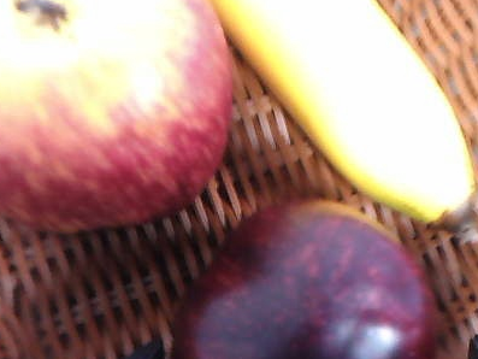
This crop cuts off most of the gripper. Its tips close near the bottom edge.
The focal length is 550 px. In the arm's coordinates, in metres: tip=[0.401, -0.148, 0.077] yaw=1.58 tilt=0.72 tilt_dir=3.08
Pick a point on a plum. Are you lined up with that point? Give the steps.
Plum: at (307, 336)
Going straight down, the gripper lands at: (323, 353)
Error right in the picture ≈ -0.005 m
Error up in the picture ≈ 0.000 m
Picture right, in the arm's axes = (cos(yaw), sin(yaw)) = (cos(1.58), sin(1.58)) = (-0.009, 1.000)
Picture up, in the arm's axes = (-sin(yaw), cos(yaw)) = (-1.000, -0.009)
Move = error right × picture right + error up × picture up = -0.005 × (-0.009, 1.000) + 0.000 × (-1.000, -0.009) = (0.000, -0.005) m
Target = tip + move = (0.401, -0.148) + (0.000, -0.005) = (0.401, -0.153) m
Distance to move = √(0.000² + (-0.005)²) = 0.005 m
Lined up (within 0.02 m)? 0.005 < 0.02, so yes
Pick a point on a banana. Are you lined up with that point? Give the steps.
Banana: at (334, 66)
Going straight down, the gripper lands at: (323, 353)
Error right in the picture ≈ 0.003 m
Error up in the picture ≈ 0.073 m
Picture right, in the arm's axes = (cos(yaw), sin(yaw)) = (cos(1.58), sin(1.58)) = (-0.009, 1.000)
Picture up, in the arm's axes = (-sin(yaw), cos(yaw)) = (-1.000, -0.009)
Move = error right × picture right + error up × picture up = 0.003 × (-0.009, 1.000) + 0.073 × (-1.000, -0.009) = (-0.073, 0.002) m
Target = tip + move = (0.401, -0.148) + (-0.073, 0.002) = (0.328, -0.146) m
Distance to move = √((-0.073)² + 0.002²) = 0.073 m
Lined up (within 0.02 m)? 0.073 ≥ 0.02, so no
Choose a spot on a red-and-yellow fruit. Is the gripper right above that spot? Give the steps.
Red-and-yellow fruit: at (70, 66)
Going straight down, the gripper lands at: (323, 353)
Error right in the picture ≈ -0.052 m
Error up in the picture ≈ 0.050 m
Picture right, in the arm's axes = (cos(yaw), sin(yaw)) = (cos(1.58), sin(1.58)) = (-0.009, 1.000)
Picture up, in the arm's axes = (-sin(yaw), cos(yaw)) = (-1.000, -0.009)
Move = error right × picture right + error up × picture up = -0.052 × (-0.009, 1.000) + 0.050 × (-1.000, -0.009) = (-0.050, -0.052) m
Target = tip + move = (0.401, -0.148) + (-0.050, -0.052) = (0.351, -0.200) m
Distance to move = √((-0.050)² + (-0.052)²) = 0.072 m
Lined up (within 0.02 m)? 0.072 ≥ 0.02, so no
